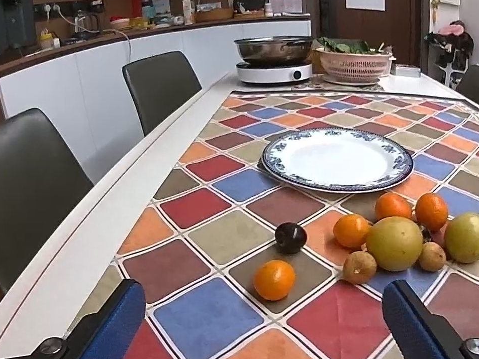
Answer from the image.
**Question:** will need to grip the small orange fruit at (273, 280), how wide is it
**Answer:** 1.2 in

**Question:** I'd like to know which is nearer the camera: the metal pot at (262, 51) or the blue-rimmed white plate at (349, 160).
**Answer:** the blue-rimmed white plate

